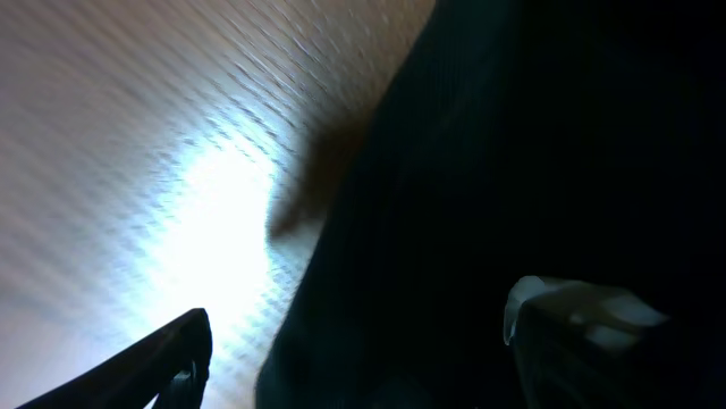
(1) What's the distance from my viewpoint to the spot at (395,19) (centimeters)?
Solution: Around 9.7 cm.
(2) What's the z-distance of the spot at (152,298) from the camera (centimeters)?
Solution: Depth: 12.6 cm.
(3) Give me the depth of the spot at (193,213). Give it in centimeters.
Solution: Roughly 11.5 cm from the viewpoint.
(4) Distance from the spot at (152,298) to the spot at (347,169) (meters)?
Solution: Around 0.082 m, point to point.
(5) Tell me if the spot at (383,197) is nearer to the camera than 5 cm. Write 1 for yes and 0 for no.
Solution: 0
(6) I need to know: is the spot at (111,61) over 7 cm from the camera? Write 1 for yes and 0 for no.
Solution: 1
